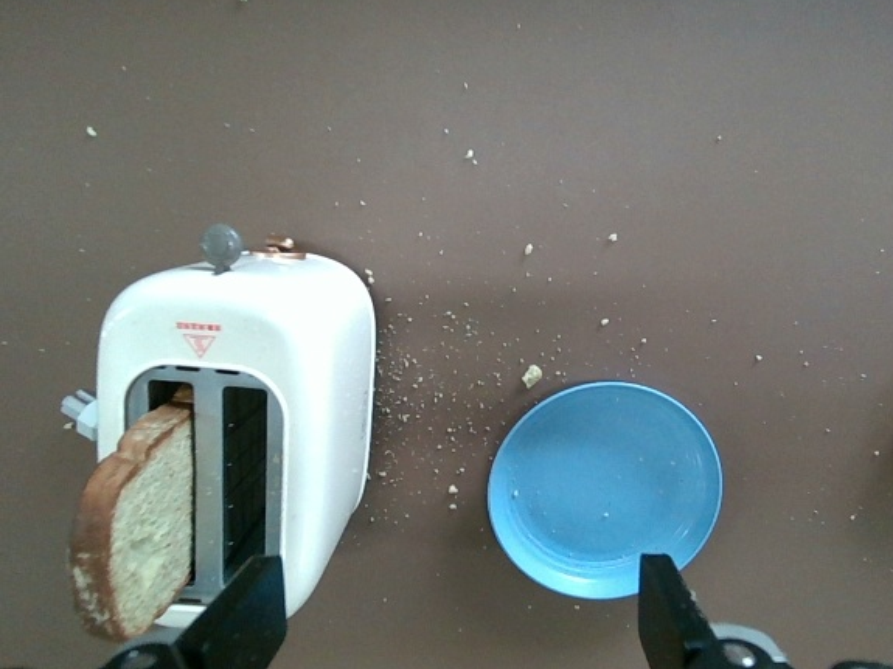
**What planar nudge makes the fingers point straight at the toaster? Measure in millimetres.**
left: 117 millimeters; up: 54 millimeters

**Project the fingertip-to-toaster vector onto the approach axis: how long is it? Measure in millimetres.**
roughly 166 millimeters

